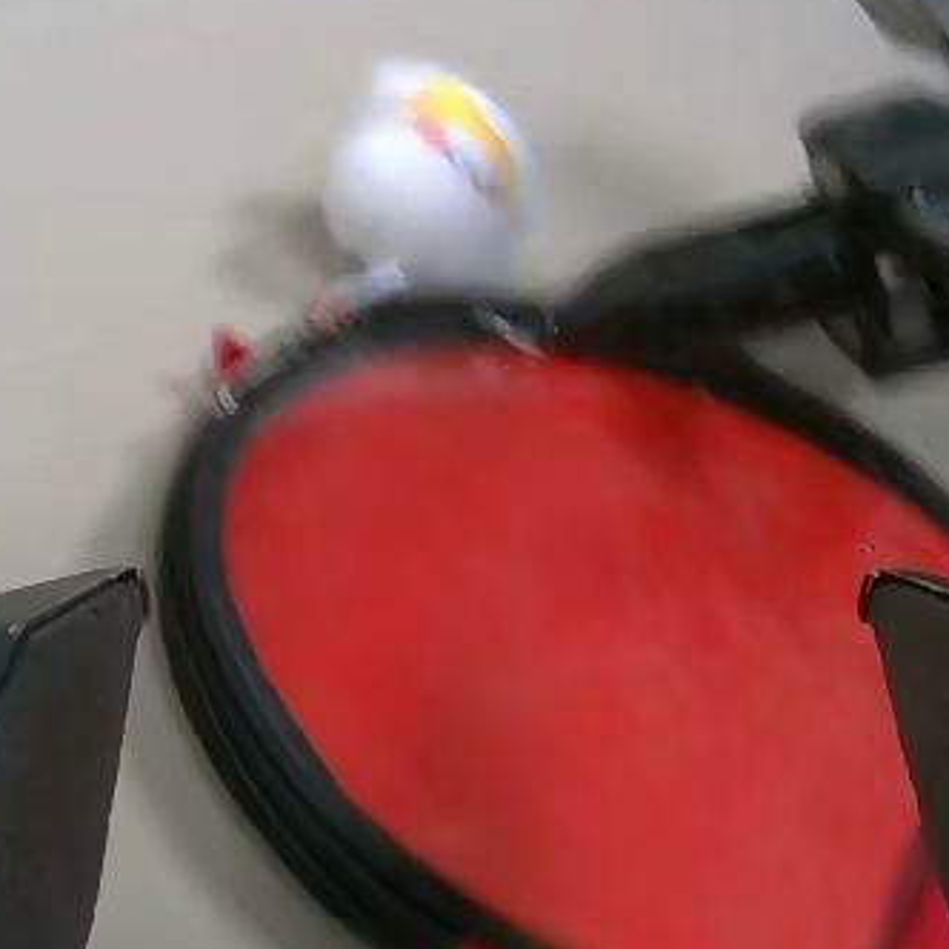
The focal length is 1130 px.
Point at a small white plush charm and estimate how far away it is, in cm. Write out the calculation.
Pixel: (427, 192)
Edge pixels: (412, 63), (438, 285)
Size in pixels = √((438 − 412)² + (285 − 63)²) = 224 px
True size ≈ 5.9 cm
Depth = focal length × true size ÷ size in pixels = 1130 × 5.9 ÷ 224 = 29.8 cm
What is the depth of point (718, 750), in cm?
19.8
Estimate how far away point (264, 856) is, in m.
0.173
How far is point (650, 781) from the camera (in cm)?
19.0
